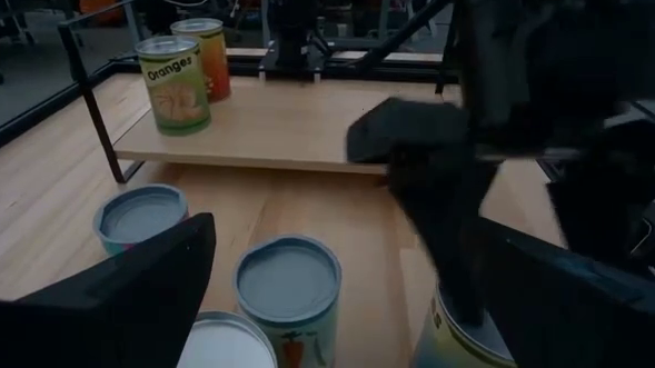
For the shelf board near (277, 129) and the orange can near (200, 28), the object closer to the fingertips of the gripper is the shelf board.
Looking at the blue-lidded can near (289, 272), you'd find the gripper off to the right in this shot.
the blue-lidded can near (289, 272) is the destination; in depth from the camera, the orange can near (200, 28) goes closer
The way the blue-lidded can near (289, 272) must go, vertically in the frame, to land at the orange can near (200, 28) is up.
